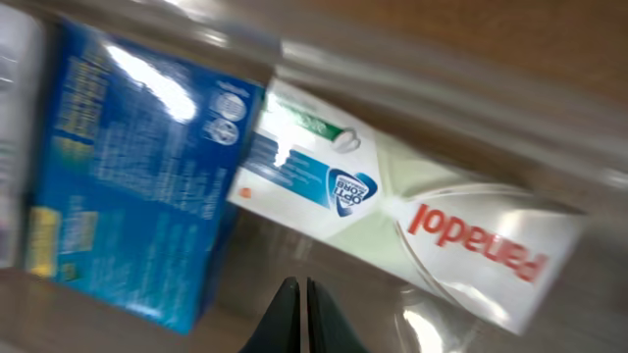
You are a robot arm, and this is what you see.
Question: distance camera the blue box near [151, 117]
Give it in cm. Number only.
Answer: 11.8

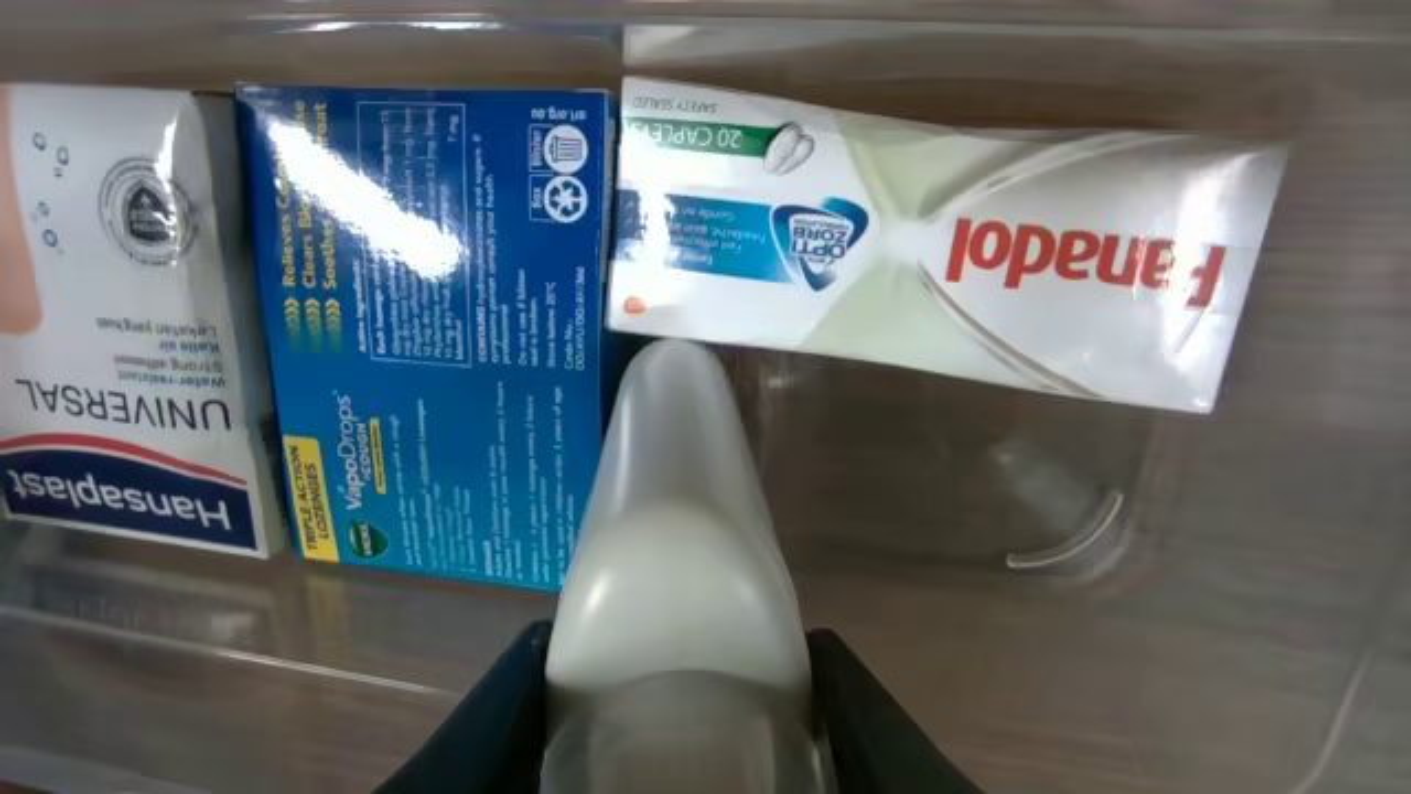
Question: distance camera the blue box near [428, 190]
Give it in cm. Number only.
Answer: 14.4

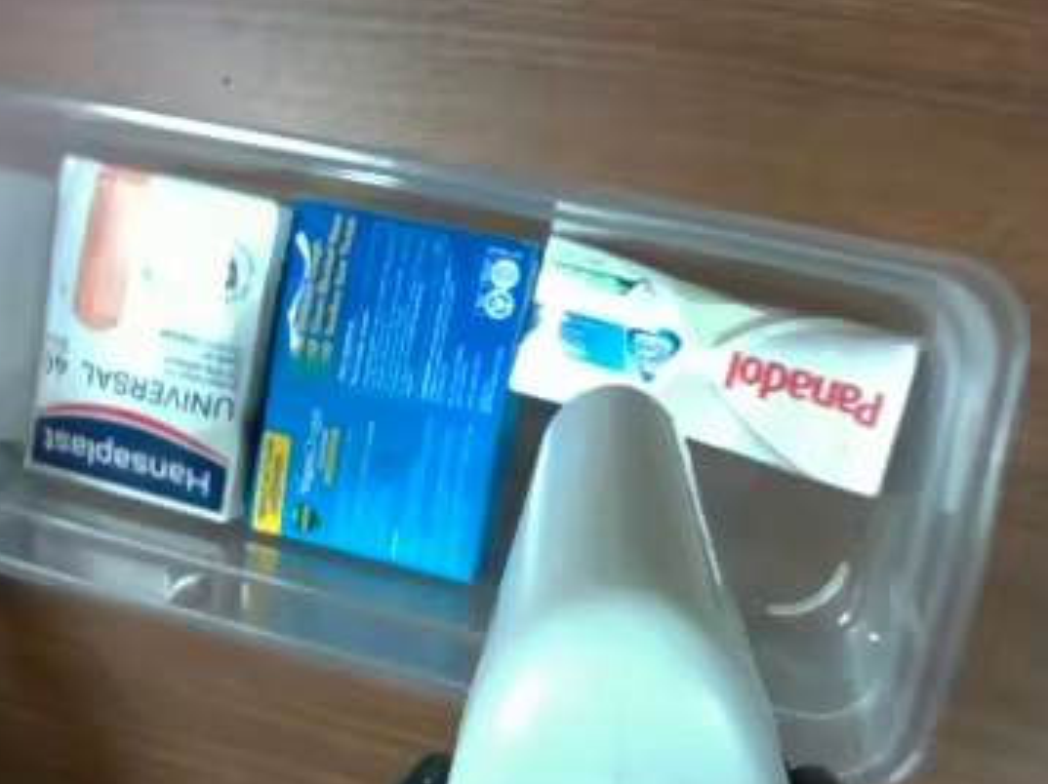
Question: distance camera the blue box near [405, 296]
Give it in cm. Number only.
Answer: 29.8

